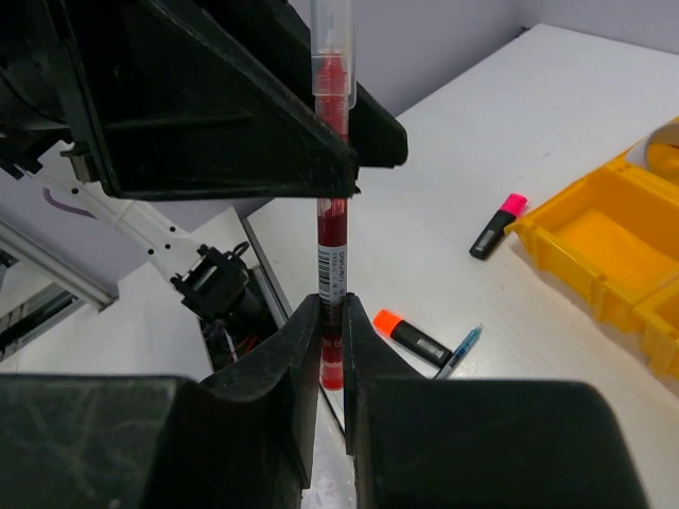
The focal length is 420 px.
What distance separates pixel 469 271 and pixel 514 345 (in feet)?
0.368

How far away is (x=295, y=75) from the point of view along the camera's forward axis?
14.5 centimetres

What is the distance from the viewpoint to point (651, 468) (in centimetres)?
34.1

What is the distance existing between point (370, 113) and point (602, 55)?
2.455 ft

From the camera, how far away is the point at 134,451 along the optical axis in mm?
31

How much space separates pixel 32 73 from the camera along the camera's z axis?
15.9cm

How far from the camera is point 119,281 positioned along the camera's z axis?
31.92 inches

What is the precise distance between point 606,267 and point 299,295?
1.291ft

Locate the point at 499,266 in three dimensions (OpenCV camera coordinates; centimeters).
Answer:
(18.6, 1.9, 51.5)

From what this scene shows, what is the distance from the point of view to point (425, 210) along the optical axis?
2.043ft

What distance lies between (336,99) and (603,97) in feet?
2.220

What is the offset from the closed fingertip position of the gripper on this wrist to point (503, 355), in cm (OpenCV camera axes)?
(17.2, 9.3, 29.6)

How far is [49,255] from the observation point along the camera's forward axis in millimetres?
706

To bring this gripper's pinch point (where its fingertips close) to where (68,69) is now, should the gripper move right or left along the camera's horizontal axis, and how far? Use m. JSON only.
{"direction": "left", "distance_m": 0.080}

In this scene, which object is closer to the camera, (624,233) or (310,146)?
(310,146)

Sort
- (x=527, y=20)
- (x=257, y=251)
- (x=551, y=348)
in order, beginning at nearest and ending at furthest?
(x=551, y=348) < (x=257, y=251) < (x=527, y=20)

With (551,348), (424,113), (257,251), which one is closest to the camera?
(551,348)

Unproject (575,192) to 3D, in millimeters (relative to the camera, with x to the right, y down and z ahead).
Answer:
(269, -70, 490)

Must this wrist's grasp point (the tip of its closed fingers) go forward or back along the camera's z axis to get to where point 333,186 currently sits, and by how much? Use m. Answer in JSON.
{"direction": "back", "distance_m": 0.032}

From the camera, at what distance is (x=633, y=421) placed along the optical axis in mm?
365

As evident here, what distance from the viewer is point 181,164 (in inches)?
5.40

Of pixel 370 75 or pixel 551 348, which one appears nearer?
pixel 551 348

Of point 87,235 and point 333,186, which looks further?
point 87,235

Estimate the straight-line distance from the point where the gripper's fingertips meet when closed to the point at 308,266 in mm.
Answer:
500

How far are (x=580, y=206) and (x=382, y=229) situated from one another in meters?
0.267

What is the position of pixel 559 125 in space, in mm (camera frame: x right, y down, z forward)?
(319, -191, 626)

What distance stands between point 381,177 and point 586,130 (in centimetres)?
31.4
